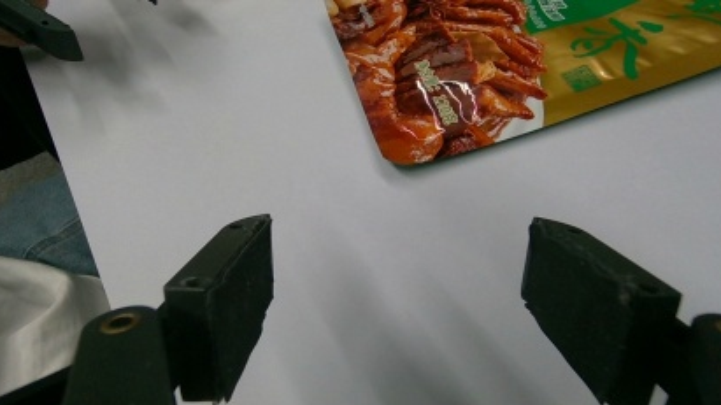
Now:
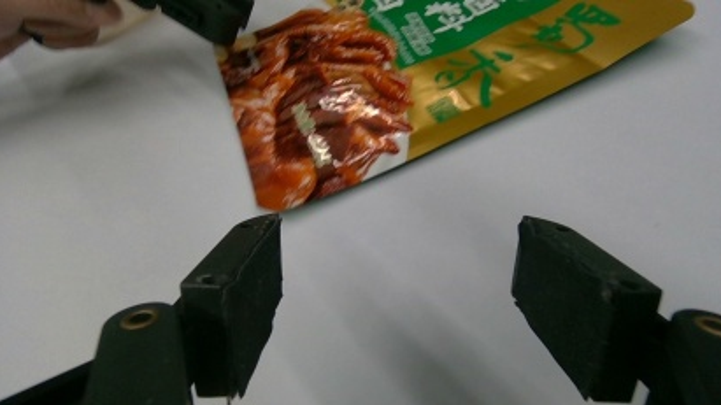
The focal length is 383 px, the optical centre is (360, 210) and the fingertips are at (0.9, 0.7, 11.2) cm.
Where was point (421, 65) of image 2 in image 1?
[554, 31]
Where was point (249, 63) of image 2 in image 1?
[362, 19]
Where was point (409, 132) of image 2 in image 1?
[543, 98]
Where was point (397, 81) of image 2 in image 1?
[528, 45]
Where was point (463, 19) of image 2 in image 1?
out of view
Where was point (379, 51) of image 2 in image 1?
[508, 13]
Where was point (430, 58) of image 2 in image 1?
[564, 25]
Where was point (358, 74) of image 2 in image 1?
[486, 35]
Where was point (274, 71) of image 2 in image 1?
[392, 26]
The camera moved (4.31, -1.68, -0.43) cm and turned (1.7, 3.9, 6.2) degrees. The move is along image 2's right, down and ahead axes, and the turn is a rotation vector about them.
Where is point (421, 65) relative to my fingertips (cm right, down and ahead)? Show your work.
In image 1: (554, 31)
Lens distortion: small
Corrected for the turn = (554, 31) rotated by (-1.7, -3.9, -6.2) degrees = (501, 32)
Disparity in x = 501 - 421 = 80 px
Pixels from centre = 501 - 360 = 141 px
Depth = (focal length * move right - pixels from centre * move ahead) / disparity = (383 * 4.31 - 141 * (-0.43)) / 80 = (1650.73 - (-60.63)) / 80 = 1711.36 / 80 = 21.4 cm
Right of the camera = (x - centre x) * depth / focal length = (421 - 360) * 21.4 / 383 = 3.4 cm
Down from the camera = (y - centre y) * depth / focal length = (65 - 210) * 21.4 / 383 = -8.1 cm
From the fingertips = (right, down, depth) - fingertips = (3.4, -8.1, 21.4) - (0.9, 0.7, 11.2) = (2.5, -8.8, 10.2) cm
Between the fingers? no
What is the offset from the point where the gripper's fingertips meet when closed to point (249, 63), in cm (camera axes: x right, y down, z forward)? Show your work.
In image 1: (362, 19)
Lens distortion: small
Corrected for the turn = (362, 19) rotated by (-1.7, -3.9, -6.2) degrees = (316, 35)
Disparity in x = 316 - 249 = 67 px
Pixels from centre = 316 - 360 = -44 px
Depth = (focal length * move right - pixels from centre * move ahead) / disparity = (383 * 4.31 - (-44) * (-0.43)) / 67 = (1650.73 - 18.92) / 67 = 1631.81 / 67 = 24.4 cm
Right of the camera = (x - centre x) * depth / focal length = (249 - 360) * 24.4 / 383 = -7.1 cm
Down from the camera = (y - centre y) * depth / focal length = (63 - 210) * 24.4 / 383 = -9.4 cm
From the fingertips = (right, down, depth) - fingertips = (-7.1, -9.4, 24.4) - (0.9, 0.7, 11.2) = (-8.0, -10.1, 13.2) cm
Between the fingers? no
